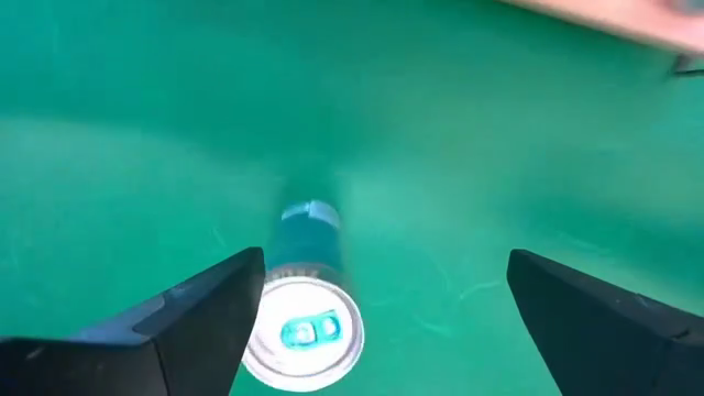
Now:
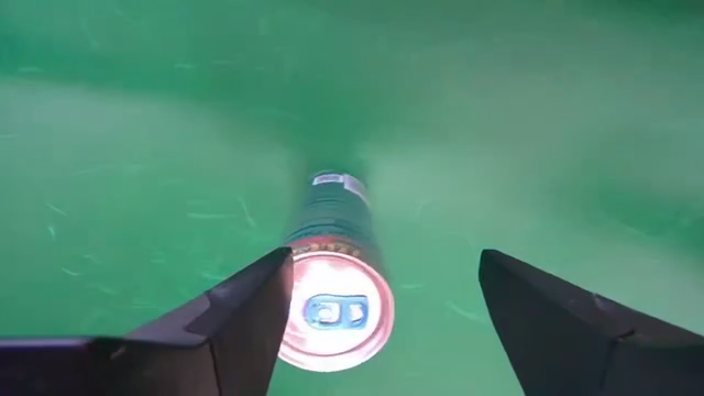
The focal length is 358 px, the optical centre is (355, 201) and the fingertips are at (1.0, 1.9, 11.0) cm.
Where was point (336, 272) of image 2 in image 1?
[308, 296]
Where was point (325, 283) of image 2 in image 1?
[299, 307]
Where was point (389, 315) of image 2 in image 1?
[360, 333]
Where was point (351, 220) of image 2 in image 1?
[321, 245]
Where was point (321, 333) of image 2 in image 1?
[299, 354]
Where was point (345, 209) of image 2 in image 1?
[315, 234]
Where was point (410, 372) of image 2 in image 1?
[386, 389]
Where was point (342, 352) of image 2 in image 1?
[318, 372]
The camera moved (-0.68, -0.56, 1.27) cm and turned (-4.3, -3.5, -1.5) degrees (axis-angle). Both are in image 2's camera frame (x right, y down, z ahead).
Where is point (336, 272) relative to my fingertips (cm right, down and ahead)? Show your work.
In image 1: (308, 296)
Lens distortion: small
Without the rotation = (308, 296) rotated by (4.3, 3.5, 1.5) degrees = (329, 266)
Parallax in x = 329 - 336 = -7 px, too small to triangulate
Depth: about 13.3 cm
Right of the camera = (x - centre x) * depth / focal length = (336 - 355) * 13.3 / 358 = -0.7 cm
Down from the camera = (y - centre y) * depth / focal length = (272 - 201) * 13.3 / 358 = 2.6 cm
Offset = (right, down, depth) - fingertips = (-0.7, 2.6, 13.3) - (1.0, 1.9, 11.0) = (-1.7, 0.7, 2.3) cm
Between the fingers? no
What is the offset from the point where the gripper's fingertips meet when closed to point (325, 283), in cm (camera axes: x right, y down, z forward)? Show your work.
In image 1: (299, 307)
Lens distortion: small
Without the rotation = (299, 307) rotated by (4.3, 3.5, 1.5) degrees = (320, 276)
Parallax in y = 276 - 283 = -7 px, too small to triangulate
Depth: about 13.5 cm
Right of the camera = (x - centre x) * depth / focal length = (325 - 355) * 13.5 / 358 = -1.1 cm
Down from the camera = (y - centre y) * depth / focal length = (283 - 201) * 13.5 / 358 = 3.1 cm
Offset = (right, down, depth) - fingertips = (-1.1, 3.1, 13.5) - (1.0, 1.9, 11.0) = (-2.1, 1.2, 2.5) cm
Between the fingers? no
